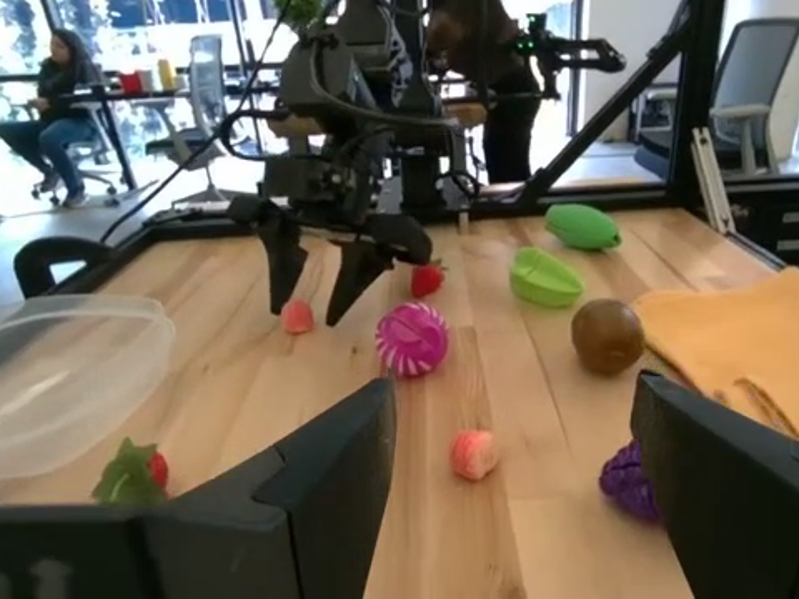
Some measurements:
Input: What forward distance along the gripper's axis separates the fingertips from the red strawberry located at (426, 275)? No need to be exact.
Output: 16 inches
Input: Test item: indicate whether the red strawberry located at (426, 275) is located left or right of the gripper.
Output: left
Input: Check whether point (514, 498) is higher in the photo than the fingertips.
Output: no
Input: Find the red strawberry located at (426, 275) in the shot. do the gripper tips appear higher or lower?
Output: lower
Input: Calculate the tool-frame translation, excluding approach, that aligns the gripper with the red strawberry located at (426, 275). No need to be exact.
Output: left: 2 inches / down: 4 inches
